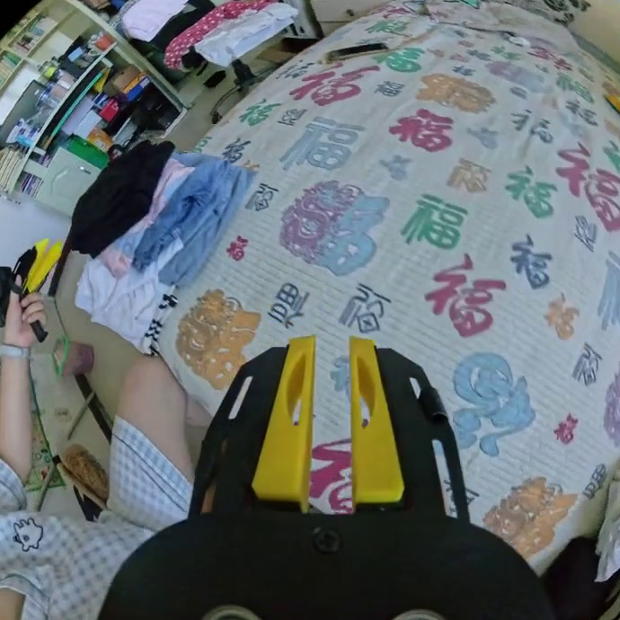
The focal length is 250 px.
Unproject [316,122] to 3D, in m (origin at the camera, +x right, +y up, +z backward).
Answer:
(0.005, 0.367, -0.425)

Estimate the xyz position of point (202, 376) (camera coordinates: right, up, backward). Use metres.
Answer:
(-0.185, -0.109, -0.400)

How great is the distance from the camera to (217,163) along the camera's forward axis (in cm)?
37.1

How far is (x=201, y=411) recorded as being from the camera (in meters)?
0.400

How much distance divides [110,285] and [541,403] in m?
0.680

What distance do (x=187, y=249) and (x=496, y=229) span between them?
0.484 metres

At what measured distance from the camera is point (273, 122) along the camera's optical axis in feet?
1.526

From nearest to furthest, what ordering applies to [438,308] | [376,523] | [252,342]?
[376,523] < [438,308] < [252,342]

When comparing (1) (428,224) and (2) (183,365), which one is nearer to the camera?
(1) (428,224)

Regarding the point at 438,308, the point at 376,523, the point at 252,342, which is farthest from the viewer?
the point at 252,342

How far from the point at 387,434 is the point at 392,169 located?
0.401m

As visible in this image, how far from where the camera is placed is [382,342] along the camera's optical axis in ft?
1.043

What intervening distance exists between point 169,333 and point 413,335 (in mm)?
418

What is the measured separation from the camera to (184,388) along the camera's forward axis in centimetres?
41.8

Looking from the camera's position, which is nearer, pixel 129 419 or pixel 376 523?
pixel 376 523

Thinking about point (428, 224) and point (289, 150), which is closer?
point (428, 224)

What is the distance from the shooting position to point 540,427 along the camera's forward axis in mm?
216

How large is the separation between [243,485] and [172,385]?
0.443 metres

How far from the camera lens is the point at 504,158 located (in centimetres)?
29.5

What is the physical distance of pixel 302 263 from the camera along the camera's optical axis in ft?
1.224

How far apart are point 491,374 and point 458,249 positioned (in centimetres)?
16.9

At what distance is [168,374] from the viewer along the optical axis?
0.424 metres

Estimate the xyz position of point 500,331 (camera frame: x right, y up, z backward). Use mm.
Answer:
(239, -20, -261)
